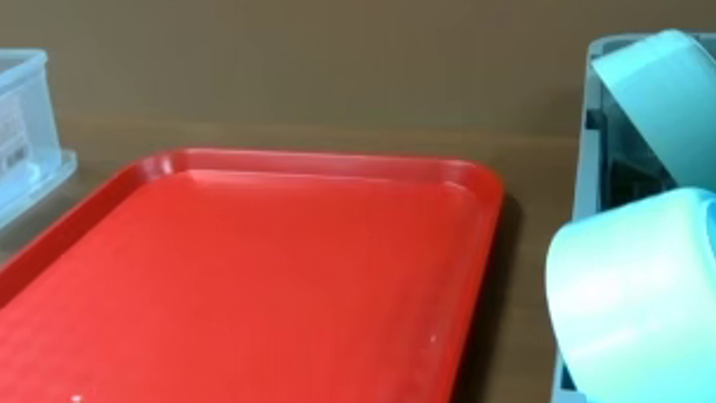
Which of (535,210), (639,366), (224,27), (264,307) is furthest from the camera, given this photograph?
(224,27)

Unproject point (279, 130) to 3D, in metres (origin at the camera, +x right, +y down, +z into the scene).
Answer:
(-0.071, -0.064, 0.689)

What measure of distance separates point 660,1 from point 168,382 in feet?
1.398

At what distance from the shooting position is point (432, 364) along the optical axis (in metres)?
0.396

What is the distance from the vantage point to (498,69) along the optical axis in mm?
613

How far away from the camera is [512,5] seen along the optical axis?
1.918ft

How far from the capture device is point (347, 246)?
50.3 cm

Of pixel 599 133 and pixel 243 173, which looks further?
pixel 243 173

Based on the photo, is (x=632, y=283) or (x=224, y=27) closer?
(x=632, y=283)

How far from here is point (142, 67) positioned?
0.720m

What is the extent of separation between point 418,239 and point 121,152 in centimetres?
31.4

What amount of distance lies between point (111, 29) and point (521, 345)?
50.2cm

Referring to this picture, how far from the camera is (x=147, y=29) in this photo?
69.9cm

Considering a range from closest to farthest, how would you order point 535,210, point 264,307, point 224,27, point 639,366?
1. point 639,366
2. point 264,307
3. point 535,210
4. point 224,27

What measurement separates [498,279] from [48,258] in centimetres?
30.0

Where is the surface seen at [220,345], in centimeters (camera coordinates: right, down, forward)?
(-7.6, 7.9, 42.7)

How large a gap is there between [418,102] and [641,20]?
190mm

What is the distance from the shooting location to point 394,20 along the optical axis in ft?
2.035

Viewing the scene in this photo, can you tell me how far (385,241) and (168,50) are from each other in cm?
32.3

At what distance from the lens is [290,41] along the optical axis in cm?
65.8

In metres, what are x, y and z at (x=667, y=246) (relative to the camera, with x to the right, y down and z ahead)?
(0.096, 0.014, 0.238)

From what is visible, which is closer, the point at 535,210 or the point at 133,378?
the point at 133,378

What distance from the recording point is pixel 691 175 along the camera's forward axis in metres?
0.363
